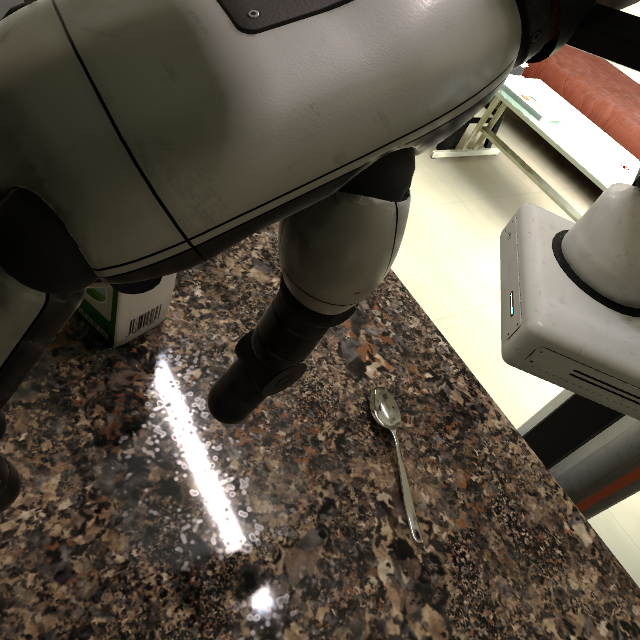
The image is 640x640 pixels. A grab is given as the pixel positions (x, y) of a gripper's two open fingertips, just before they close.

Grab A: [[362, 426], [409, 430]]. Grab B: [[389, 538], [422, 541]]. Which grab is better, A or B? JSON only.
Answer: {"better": "A", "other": "misses"}

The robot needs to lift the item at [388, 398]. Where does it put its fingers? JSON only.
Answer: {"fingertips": [[376, 446], [405, 449]]}

